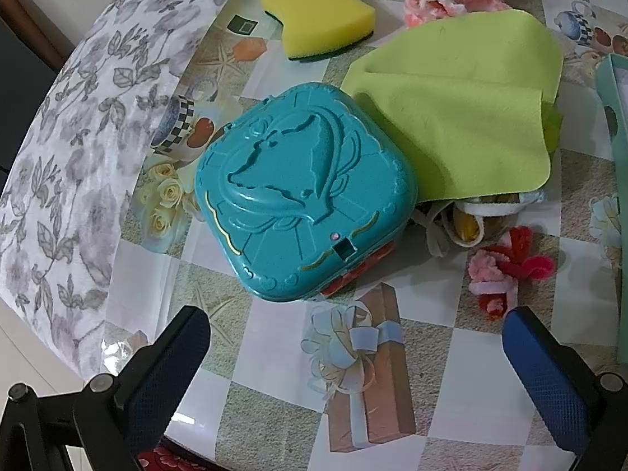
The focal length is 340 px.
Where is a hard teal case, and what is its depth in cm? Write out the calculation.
Pixel: (301, 186)
Edge pixels: (220, 244), (381, 132)
Size in pixels = sqrt((381 - 220)**2 + (244 - 132)**2) = 196 px
Real size ~ 7.8 cm
Depth = focal length * real size / size in pixels = 340 * 7.8 / 196 = 13.5 cm
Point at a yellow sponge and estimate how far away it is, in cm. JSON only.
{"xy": [323, 19], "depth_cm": 23.6}
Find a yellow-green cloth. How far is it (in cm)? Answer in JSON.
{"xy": [460, 92], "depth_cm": 12.8}
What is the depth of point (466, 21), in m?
0.15
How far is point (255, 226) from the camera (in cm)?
12.7
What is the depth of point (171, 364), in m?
0.08
